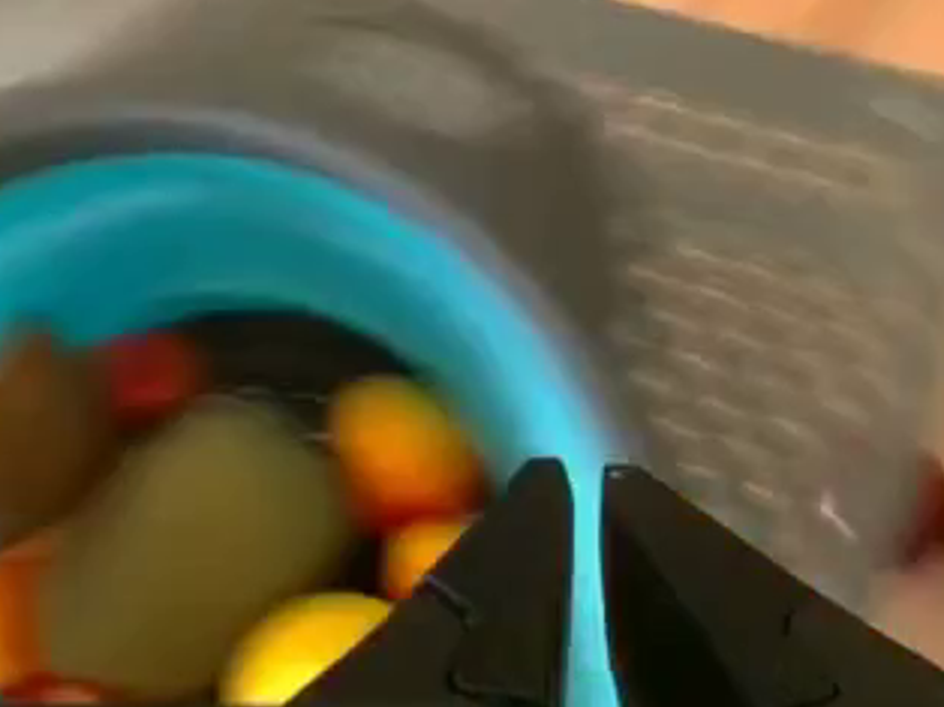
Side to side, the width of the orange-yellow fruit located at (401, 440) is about 2.6 centimetres.
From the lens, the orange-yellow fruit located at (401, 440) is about 20.3 centimetres away.
